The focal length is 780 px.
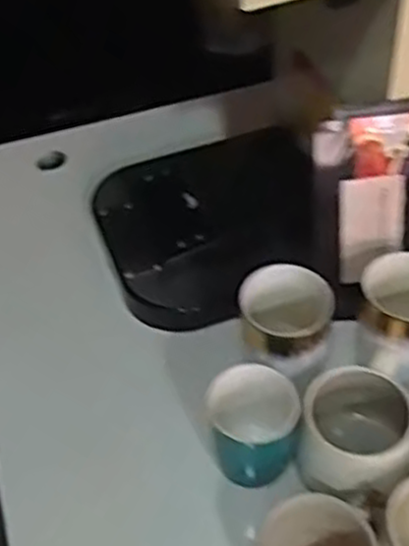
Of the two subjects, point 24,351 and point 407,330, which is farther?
point 24,351

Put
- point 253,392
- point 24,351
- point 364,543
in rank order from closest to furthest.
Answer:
point 364,543 < point 253,392 < point 24,351

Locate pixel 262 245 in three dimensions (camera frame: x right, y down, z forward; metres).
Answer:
(0.051, -0.024, 0.694)

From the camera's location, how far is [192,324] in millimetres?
693

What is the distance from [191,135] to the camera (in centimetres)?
97.3

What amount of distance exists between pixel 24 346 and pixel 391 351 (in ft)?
1.03

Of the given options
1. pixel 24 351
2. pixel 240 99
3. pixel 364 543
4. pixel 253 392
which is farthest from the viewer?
pixel 240 99

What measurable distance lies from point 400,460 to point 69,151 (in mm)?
515

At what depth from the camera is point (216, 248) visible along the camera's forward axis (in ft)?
2.27

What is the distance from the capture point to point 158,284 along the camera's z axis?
0.69 metres

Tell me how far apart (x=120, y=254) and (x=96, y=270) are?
1.12 inches

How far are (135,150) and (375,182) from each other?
38.2cm

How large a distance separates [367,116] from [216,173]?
0.649ft

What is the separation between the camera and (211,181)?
0.75 m

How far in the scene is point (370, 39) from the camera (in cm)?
60.4

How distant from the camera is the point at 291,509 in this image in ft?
1.71

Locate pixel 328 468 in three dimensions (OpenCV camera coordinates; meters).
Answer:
(0.086, 0.135, 0.542)

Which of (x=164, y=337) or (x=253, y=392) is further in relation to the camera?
(x=164, y=337)

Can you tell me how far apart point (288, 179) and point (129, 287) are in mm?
171

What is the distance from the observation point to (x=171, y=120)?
958 millimetres

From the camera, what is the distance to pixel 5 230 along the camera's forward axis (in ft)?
2.75

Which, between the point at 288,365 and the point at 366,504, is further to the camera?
the point at 288,365

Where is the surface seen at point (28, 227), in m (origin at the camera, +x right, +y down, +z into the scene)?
(-0.191, -0.049, 0.851)
